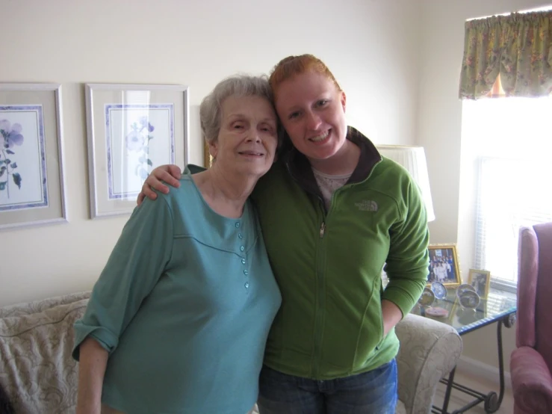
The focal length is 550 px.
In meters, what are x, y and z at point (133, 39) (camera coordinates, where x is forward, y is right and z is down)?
(2.28, -0.59, -0.70)

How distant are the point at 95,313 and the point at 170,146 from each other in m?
1.41

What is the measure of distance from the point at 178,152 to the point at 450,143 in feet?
5.63

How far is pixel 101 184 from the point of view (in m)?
2.27

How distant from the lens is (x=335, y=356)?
1.33m

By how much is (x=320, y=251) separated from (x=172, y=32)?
1478 mm

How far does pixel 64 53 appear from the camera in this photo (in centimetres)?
211

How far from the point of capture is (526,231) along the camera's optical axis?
93.5 inches

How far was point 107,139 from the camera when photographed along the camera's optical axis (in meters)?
2.25

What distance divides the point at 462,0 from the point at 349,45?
27.2 inches

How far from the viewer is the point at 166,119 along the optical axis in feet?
7.95

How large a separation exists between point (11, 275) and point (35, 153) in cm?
47

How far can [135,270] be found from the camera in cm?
115

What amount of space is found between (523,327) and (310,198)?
1459 mm

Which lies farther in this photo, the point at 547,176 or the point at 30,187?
the point at 547,176

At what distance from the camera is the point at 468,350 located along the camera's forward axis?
11.1 feet

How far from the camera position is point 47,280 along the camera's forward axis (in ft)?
7.16

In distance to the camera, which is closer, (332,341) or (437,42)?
(332,341)

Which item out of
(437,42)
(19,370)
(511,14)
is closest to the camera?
(19,370)

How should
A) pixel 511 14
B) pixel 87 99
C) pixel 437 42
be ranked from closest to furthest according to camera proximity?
pixel 87 99 < pixel 511 14 < pixel 437 42

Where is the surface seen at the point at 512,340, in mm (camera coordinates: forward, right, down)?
(3158, 1362, 769)

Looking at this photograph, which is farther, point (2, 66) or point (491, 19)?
point (491, 19)

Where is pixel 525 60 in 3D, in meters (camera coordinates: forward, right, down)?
(2.75, 1.25, -0.73)
